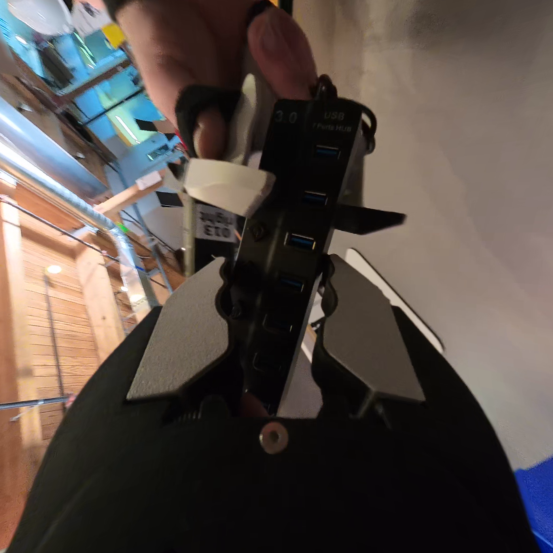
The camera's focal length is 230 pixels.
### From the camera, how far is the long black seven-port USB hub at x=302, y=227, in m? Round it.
0.12 meters.

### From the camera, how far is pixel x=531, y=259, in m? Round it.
0.17 meters.

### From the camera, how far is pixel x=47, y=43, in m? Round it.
4.68 meters.

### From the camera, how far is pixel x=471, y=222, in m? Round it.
0.19 meters.

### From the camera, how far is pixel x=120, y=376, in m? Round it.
0.06 meters.

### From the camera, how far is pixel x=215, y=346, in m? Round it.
0.07 meters.

